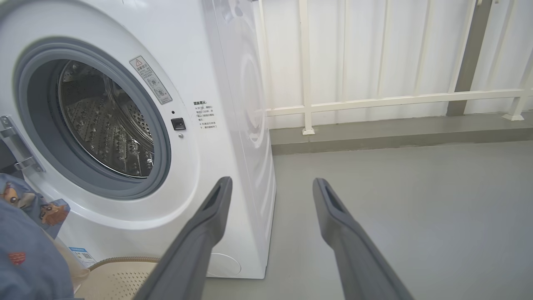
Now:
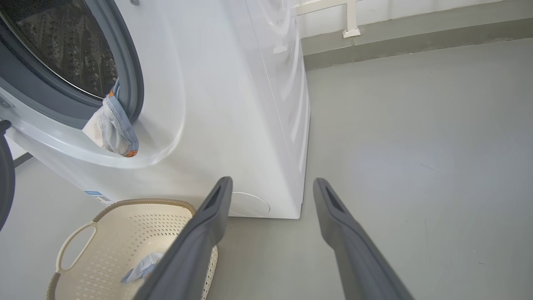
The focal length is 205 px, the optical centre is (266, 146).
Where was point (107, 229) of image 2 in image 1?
[90, 285]
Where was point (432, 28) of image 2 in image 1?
[363, 135]
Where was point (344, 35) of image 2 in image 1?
[303, 132]
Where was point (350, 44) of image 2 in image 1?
[307, 140]
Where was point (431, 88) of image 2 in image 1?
[362, 178]
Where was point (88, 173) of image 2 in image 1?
[87, 230]
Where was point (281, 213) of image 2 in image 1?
[249, 273]
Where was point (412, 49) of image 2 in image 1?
[351, 147]
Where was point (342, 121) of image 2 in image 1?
[300, 199]
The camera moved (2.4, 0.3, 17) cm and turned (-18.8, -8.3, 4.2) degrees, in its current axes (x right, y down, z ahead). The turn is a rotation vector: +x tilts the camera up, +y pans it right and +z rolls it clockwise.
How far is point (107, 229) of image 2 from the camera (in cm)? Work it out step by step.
Match in image 1: (90, 285)
Lens distortion: too large to triangulate
Depth by eye ≈ 44.3 cm
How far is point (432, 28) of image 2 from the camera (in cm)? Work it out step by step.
Match in image 1: (363, 135)
Lens distortion: too large to triangulate
Depth by eye ≈ 68.5 cm
